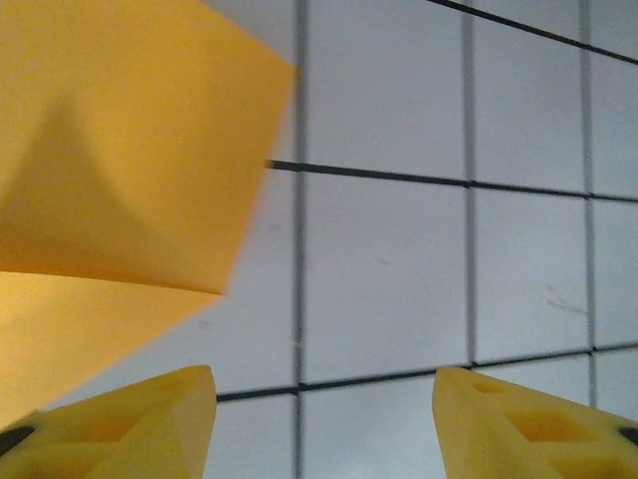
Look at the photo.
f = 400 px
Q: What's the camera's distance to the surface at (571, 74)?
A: 25.4cm.
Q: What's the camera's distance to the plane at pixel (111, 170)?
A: 14.9cm.
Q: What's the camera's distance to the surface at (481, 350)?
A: 21.7cm.
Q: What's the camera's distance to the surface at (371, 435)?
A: 19.0cm.
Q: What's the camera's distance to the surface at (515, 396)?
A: 7.5cm.
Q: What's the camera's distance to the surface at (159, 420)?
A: 6.6cm.
